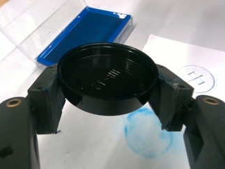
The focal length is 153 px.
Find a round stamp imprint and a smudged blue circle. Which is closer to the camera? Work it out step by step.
Round stamp imprint: pixel (198, 78), depth ≈ 17.5 cm
Smudged blue circle: pixel (148, 133), depth ≈ 15.1 cm
Comparison: 15.1 < 17.5
Answer: smudged blue circle
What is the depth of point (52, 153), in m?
0.15
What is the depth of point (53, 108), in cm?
7.5
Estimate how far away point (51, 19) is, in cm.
29.1
